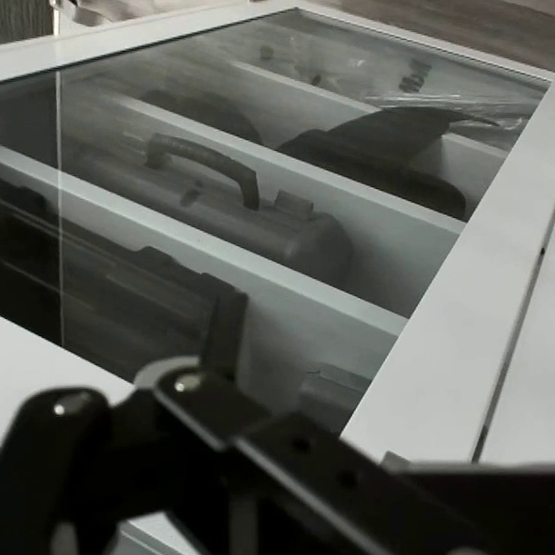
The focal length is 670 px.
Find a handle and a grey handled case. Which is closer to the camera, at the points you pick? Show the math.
Handle: pixel (166, 144), depth ≈ 76.4 cm
Grey handled case: pixel (291, 233), depth ≈ 68.5 cm
Depths: 68.5 < 76.4
Answer: grey handled case
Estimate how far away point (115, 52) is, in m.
0.896
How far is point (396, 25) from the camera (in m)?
1.309
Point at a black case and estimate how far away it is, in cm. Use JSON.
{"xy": [138, 311], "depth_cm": 55.6}
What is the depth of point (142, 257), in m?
0.575
